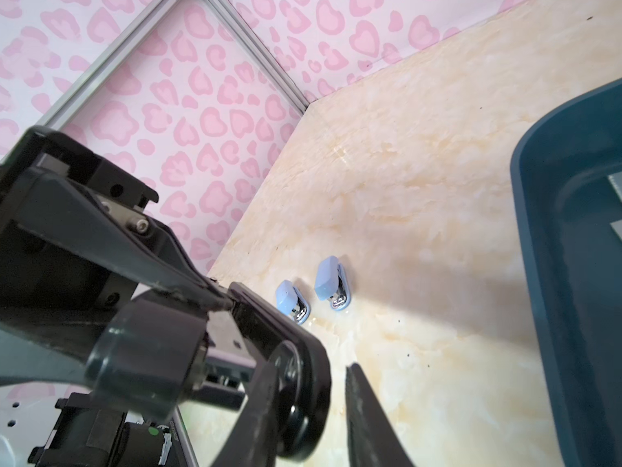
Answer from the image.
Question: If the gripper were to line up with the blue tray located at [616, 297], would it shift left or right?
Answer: right

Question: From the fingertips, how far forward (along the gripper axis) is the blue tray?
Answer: 68 millimetres

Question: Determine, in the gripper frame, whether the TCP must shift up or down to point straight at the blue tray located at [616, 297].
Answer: down

